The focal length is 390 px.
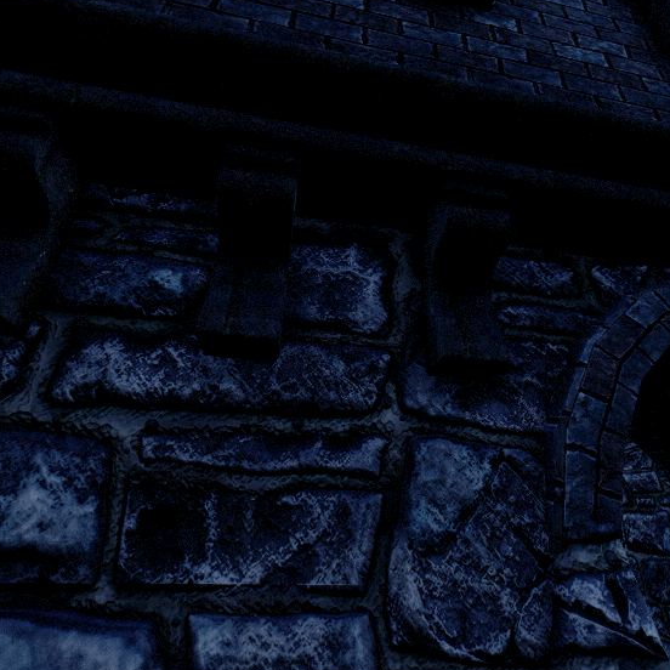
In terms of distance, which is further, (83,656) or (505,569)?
(505,569)

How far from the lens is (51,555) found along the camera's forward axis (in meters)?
1.32

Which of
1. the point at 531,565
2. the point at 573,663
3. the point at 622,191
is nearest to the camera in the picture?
the point at 573,663

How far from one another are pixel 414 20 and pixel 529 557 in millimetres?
2710

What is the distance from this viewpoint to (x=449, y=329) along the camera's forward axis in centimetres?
171

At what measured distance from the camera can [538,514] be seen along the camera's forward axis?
1.60 m

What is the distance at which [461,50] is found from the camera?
207cm

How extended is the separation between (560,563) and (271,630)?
1127 mm

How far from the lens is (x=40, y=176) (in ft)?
5.23

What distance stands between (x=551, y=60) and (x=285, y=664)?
10.3ft

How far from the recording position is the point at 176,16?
181 cm

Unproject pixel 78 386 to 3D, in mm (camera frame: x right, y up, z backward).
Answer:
(-997, -202, -1555)

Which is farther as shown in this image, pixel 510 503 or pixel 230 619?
pixel 510 503

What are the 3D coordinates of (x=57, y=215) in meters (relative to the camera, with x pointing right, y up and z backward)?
(-1.19, 0.52, -1.73)

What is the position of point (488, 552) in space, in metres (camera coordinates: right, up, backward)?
(0.61, -0.86, -1.51)

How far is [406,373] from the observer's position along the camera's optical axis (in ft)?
5.84

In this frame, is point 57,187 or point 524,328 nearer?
point 57,187

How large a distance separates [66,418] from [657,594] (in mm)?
8075

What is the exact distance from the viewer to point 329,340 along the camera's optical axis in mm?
1791

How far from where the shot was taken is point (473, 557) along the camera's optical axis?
4.92 ft

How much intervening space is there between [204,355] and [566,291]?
6.33 ft

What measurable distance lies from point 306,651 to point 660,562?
7.07 m

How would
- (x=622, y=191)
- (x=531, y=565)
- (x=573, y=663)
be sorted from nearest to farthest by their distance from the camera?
1. (x=573, y=663)
2. (x=531, y=565)
3. (x=622, y=191)
